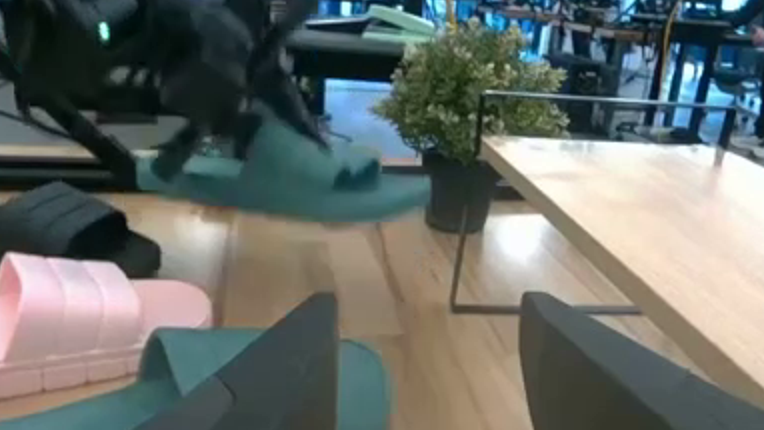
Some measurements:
* **the shelf board at <743, 271> offset from the jaw tips along pointing direction:** 159 mm.
* **approach-axis distance from the jaw tips to the teal slide at <283, 173>:** 364 mm.
* **side offset from the gripper to the teal slide at <283, 173>:** 82 mm left.
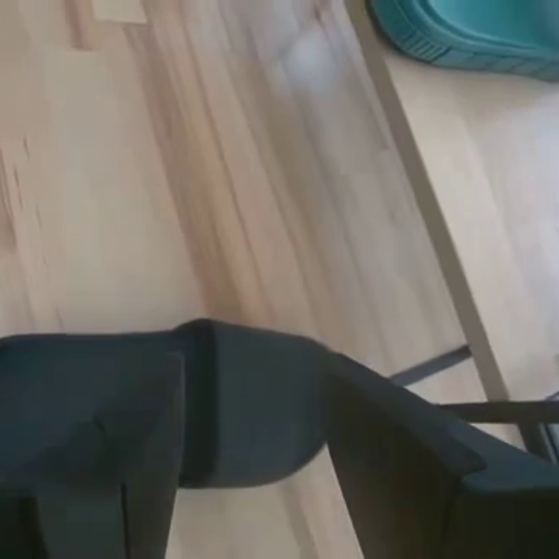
* **the strap at <247, 410> offset from the jaw tips along pointing direction:** 130 mm.
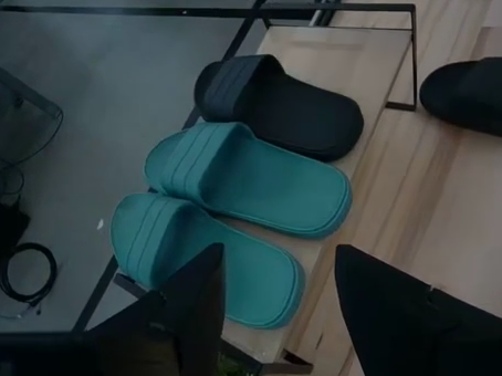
* **the teal slides at <247, 175> offset from the jaw tips along pointing direction:** 290 mm.
